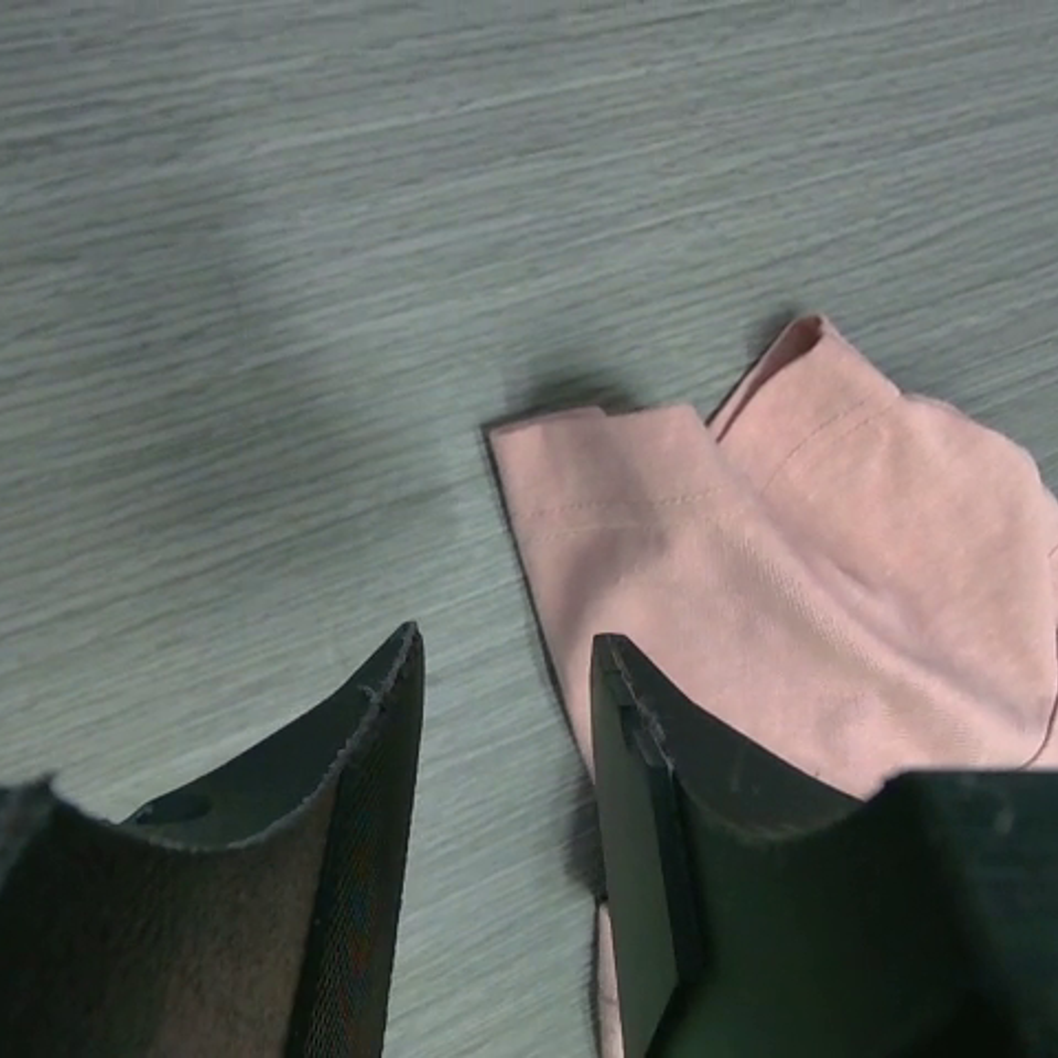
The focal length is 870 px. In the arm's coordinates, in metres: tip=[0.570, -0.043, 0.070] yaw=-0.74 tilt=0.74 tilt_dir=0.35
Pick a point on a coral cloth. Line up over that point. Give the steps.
Coral cloth: at (845, 563)
Going straight down, the gripper lands at: (425, 567)
Offset right in the image ≈ 0.114 m
Offset up in the image ≈ -0.009 m
Image right, in the arm's axes = (cos(yaw), sin(yaw)) = (cos(-0.74), sin(-0.74)) = (0.738, -0.674)
Image up, in the arm's axes = (-sin(yaw), cos(yaw)) = (0.674, 0.738)
Move = offset right · image right + offset up · image up = 0.114 · (0.738, -0.674) + (-0.009) · (0.674, 0.738) = (0.078, -0.083) m
New position = tip + move = (0.570, -0.043) + (0.078, -0.083) = (0.648, -0.126) m
Distance to move = √(0.078² + (-0.083)²) = 0.114 m
Lined up before moving (within 0.02 m)? 0.114 ≥ 0.02, so no
